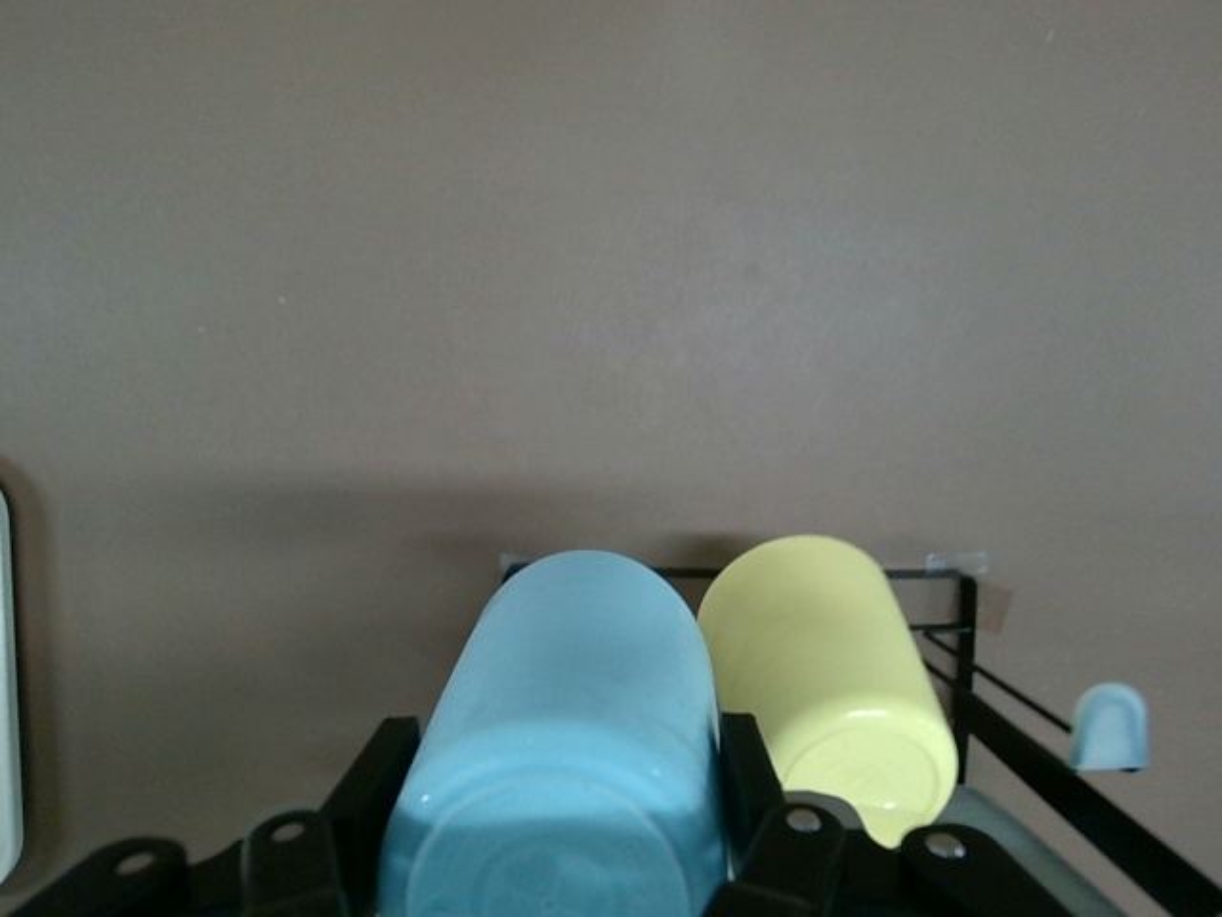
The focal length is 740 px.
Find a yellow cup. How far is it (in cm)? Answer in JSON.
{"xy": [812, 650], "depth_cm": 22.2}
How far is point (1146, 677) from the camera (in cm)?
37.7
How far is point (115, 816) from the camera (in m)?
0.363
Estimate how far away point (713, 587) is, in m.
0.271
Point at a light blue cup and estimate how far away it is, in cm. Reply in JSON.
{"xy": [558, 797], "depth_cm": 11.6}
